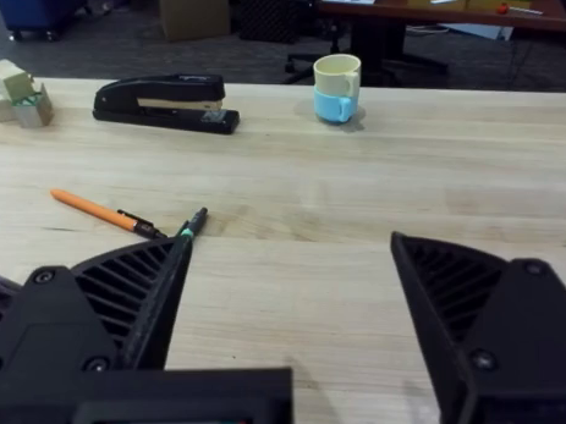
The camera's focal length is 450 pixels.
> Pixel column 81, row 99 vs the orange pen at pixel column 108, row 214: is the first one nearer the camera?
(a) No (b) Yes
(a) No
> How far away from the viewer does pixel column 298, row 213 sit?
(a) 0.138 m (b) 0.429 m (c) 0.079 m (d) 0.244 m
(b) 0.429 m
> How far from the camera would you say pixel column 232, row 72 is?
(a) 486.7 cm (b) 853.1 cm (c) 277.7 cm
(c) 277.7 cm
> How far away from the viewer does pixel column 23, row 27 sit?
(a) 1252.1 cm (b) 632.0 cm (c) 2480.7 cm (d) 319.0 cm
(d) 319.0 cm
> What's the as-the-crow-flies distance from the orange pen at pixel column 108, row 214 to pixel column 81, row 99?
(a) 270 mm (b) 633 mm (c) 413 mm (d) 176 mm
(a) 270 mm
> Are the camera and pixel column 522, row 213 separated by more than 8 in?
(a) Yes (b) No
(a) Yes
